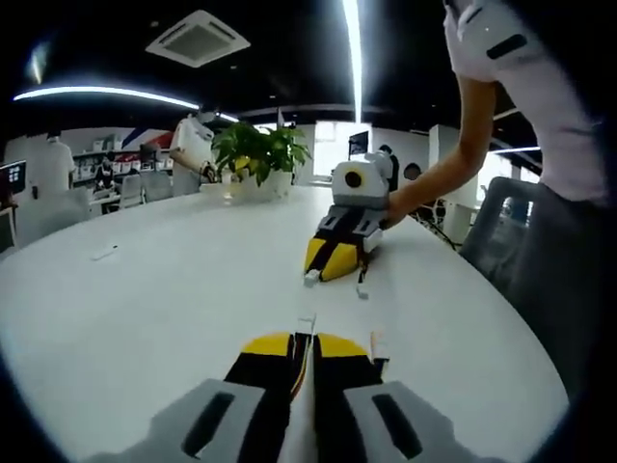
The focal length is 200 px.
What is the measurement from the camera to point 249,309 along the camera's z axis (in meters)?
0.155

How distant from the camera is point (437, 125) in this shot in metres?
3.477

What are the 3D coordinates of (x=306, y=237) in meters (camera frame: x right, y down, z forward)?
(-0.004, -0.003, 0.349)

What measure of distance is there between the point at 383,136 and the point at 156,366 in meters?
5.682

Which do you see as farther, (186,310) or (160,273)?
(160,273)

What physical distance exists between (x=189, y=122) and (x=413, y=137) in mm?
5228

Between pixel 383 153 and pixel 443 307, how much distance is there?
0.208 m

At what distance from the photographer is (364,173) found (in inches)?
9.46

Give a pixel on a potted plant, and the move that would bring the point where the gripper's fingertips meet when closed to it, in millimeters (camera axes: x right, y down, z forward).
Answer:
[260,154], offset (-159, -339, 512)

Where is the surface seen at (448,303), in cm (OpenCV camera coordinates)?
(14.1, 6.4, 16.1)

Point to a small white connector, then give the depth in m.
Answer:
(311, 278), 0.195 m

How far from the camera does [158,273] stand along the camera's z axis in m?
0.190

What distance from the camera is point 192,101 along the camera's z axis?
11.102 feet

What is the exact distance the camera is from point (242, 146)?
24.32 inches

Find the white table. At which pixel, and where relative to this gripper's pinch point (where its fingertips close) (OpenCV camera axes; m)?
(174,289), offset (-0.131, -0.001, 0.042)

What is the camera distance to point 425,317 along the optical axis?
145 mm

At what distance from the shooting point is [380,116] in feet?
14.028

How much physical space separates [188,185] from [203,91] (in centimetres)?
371.7

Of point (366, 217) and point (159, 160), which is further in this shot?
point (159, 160)

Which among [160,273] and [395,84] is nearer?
[160,273]
